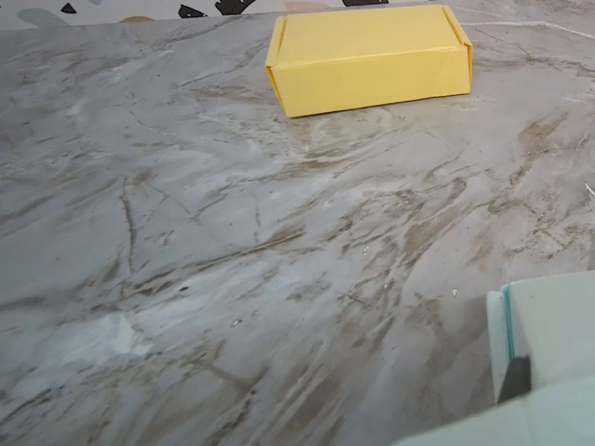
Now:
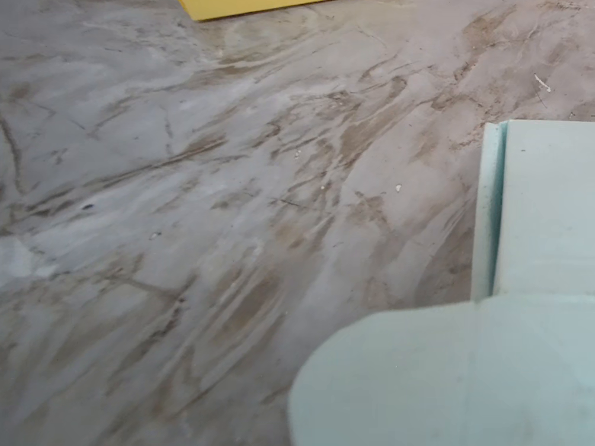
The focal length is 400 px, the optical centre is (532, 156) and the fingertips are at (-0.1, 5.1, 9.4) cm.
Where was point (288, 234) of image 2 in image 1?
[352, 332]
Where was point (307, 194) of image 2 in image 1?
[372, 292]
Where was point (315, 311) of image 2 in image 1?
[371, 418]
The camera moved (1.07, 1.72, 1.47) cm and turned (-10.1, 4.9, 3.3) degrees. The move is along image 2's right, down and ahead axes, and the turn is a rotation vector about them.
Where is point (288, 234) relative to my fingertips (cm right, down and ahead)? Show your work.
Match in image 1: (352, 332)
Lens distortion: small
Without the rotation = (352, 332) rotated by (10.1, -4.9, -3.3) degrees = (330, 269)
Parallax in x = 330 - 288 = 42 px
Pixels from centre = 330 - 532 = -202 px
Depth = (focal length × move right - pixels from centre × move ahead) / parallax = (400 × 1.07 - (-202) × 1.47) / 42 = (428 - (-296.94)) / 42 = 724.94 / 42 = 17.3 cm
Right of the camera ≈ -10.6 cm
Down from the camera ≈ 3.1 cm
Offset = (right, down, depth) - fingertips = (-10.6, 3.1, 17.3) - (-0.1, 5.1, 9.4) = (-10.5, -2.0, 7.9) cm
Between the fingers? no
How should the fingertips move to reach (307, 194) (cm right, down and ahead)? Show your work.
Match in image 1: (372, 292)
Lens distortion: small
Without the rotation = (372, 292) rotated by (10.1, -4.9, -3.3) degrees = (345, 230)
Parallax in x = 345 - 307 = 38 px
Pixels from centre = 345 - 532 = -187 px
Depth = (focal length × move right - pixels from centre × move ahead) / parallax = (400 × 1.07 - (-187) × 1.47) / 38 = (428 - (-274.89)) / 38 = 702.89 / 38 = 18.5 cm
Right of the camera ≈ -10.4 cm
Down from the camera ≈ 1.6 cm
Offset = (right, down, depth) - fingertips = (-10.4, 1.6, 18.5) - (-0.1, 5.1, 9.4) = (-10.3, -3.5, 9.1) cm
Between the fingers? no
